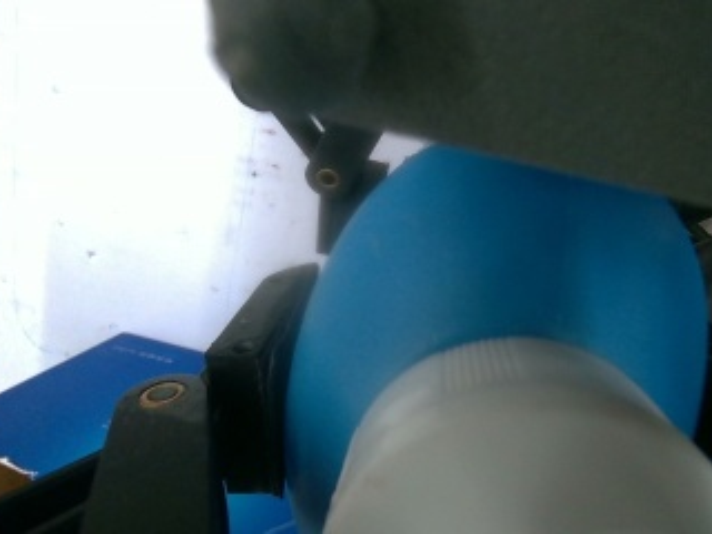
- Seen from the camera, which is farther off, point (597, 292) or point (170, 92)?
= point (170, 92)
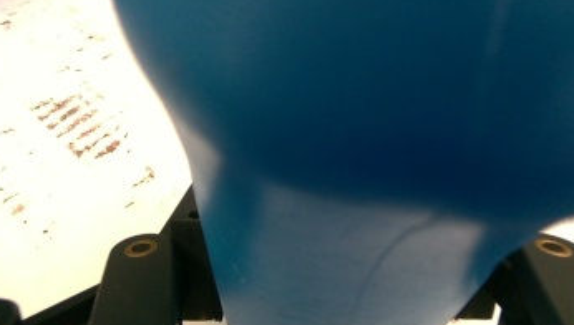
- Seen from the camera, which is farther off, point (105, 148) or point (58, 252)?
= point (105, 148)
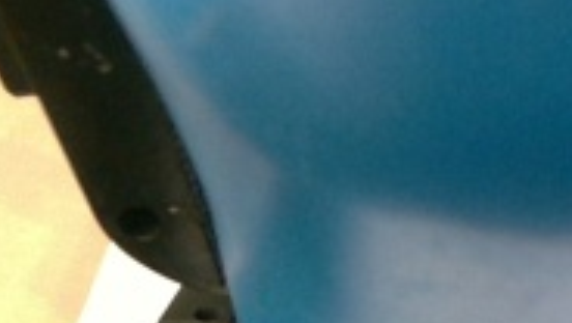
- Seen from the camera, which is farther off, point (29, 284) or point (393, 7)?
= point (29, 284)
